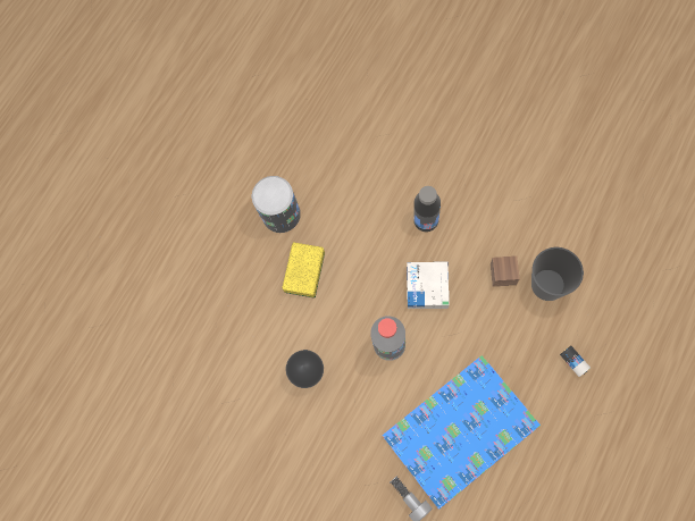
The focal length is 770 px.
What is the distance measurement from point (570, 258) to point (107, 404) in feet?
2.822

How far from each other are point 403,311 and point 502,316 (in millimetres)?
177

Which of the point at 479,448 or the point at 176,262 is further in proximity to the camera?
the point at 176,262

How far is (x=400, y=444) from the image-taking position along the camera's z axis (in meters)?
1.325

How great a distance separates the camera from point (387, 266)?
1425 millimetres

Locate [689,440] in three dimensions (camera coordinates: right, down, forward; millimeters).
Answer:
(578, 305, 1300)

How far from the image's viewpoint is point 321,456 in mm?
1338

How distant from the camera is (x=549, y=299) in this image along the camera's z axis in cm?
135.4

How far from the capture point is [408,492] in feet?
4.221

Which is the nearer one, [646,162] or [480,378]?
[480,378]

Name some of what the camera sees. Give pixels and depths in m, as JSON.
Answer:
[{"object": "box", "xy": [427, 285], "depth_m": 1.379}, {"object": "can", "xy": [276, 203], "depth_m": 1.358}, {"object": "bolt", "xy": [411, 502], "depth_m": 1.279}, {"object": "bottle", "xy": [426, 209], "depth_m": 1.336}]

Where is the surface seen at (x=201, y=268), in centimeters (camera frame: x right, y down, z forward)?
(-27.4, 1.5, 145.1)

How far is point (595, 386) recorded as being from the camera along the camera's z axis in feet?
4.384

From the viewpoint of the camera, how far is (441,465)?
131.0 cm

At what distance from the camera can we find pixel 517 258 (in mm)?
1366

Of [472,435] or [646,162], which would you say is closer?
[472,435]

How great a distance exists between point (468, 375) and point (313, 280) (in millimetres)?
321

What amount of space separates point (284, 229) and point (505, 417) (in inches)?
20.52
